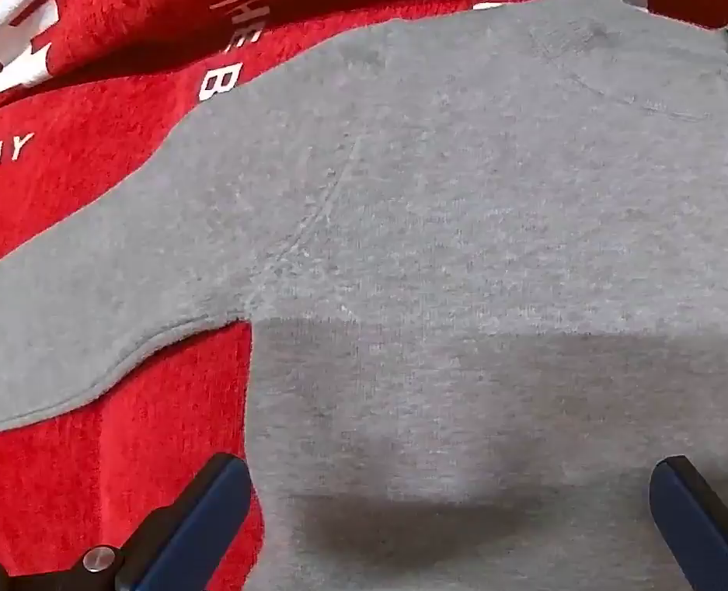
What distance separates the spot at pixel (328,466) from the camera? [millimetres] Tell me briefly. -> The z-distance from the camera to the spot at pixel (328,466) is 201mm.
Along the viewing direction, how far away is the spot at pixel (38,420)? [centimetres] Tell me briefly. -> In this image, the depth of the spot at pixel (38,420) is roughly 27.2cm.
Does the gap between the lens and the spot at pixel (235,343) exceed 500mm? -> No.
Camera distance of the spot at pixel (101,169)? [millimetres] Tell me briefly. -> The camera sees the spot at pixel (101,169) at a depth of 325mm.
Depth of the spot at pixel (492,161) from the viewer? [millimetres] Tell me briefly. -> Relative to the camera, the spot at pixel (492,161) sits at a depth of 216mm.
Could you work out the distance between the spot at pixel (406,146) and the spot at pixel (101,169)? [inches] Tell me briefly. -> From the spot at pixel (406,146) to the spot at pixel (101,169) it is 9.8in.
